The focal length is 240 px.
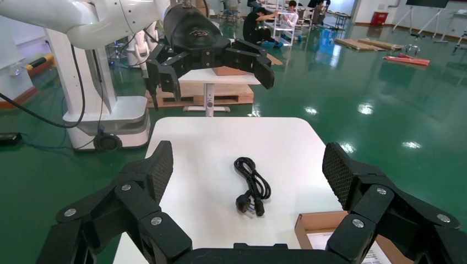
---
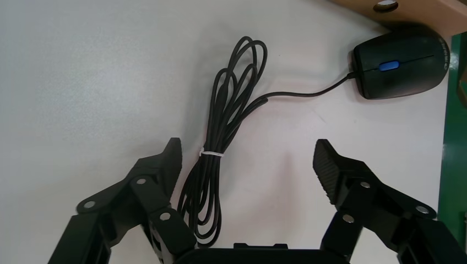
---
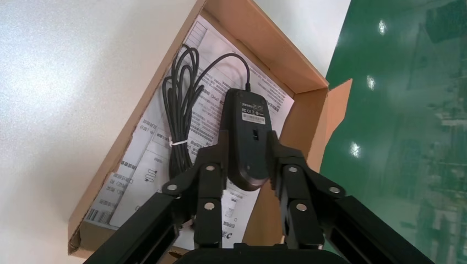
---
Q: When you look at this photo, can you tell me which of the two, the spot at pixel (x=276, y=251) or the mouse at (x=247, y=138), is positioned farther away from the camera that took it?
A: mouse at (x=247, y=138)
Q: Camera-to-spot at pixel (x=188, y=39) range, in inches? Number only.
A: 8.7
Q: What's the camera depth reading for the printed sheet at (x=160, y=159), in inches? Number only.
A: 8.2
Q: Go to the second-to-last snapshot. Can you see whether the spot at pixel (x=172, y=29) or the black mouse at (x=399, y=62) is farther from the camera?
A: black mouse at (x=399, y=62)
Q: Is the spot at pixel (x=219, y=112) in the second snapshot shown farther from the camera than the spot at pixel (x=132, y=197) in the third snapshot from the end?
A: Yes
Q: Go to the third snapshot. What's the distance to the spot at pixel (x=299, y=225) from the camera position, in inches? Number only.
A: 3.1
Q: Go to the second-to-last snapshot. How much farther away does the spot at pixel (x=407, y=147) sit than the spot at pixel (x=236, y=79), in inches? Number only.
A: 1.6
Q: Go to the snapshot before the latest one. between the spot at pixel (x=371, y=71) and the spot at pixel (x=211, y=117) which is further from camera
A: spot at pixel (x=371, y=71)
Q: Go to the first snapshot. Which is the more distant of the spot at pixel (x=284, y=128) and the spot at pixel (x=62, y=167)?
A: spot at pixel (x=62, y=167)
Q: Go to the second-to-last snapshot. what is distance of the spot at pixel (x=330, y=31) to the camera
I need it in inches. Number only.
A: 7.8
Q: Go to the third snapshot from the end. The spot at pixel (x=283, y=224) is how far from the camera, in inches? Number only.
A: 20.4
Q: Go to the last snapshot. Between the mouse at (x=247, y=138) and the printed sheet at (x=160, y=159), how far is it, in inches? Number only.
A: 3.1
